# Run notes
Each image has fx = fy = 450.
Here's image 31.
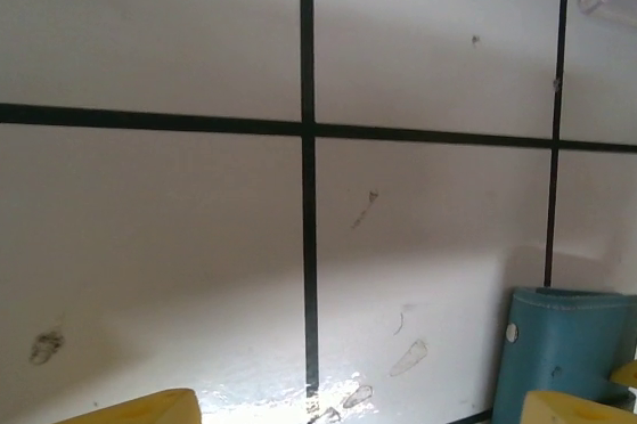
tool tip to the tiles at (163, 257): 2 in
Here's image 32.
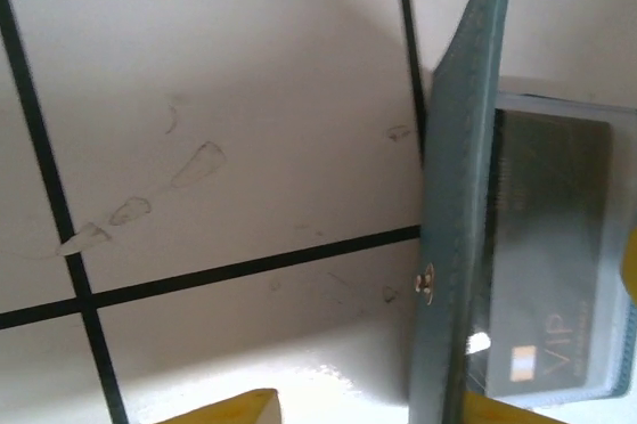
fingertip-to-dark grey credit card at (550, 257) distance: 3 in
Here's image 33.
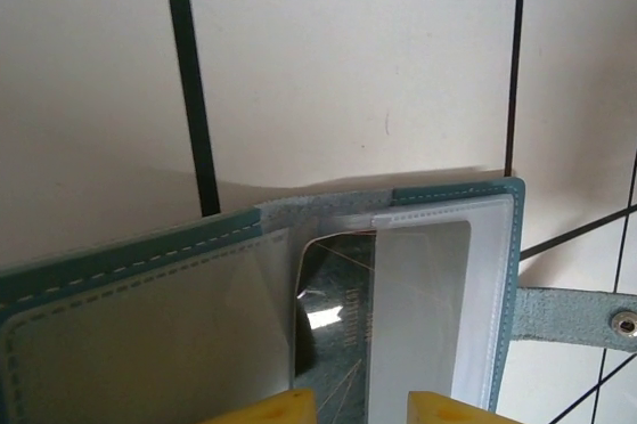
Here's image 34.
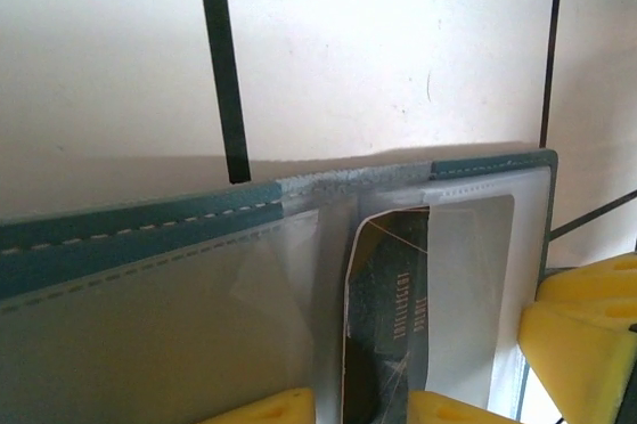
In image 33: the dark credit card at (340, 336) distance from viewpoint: 4 in
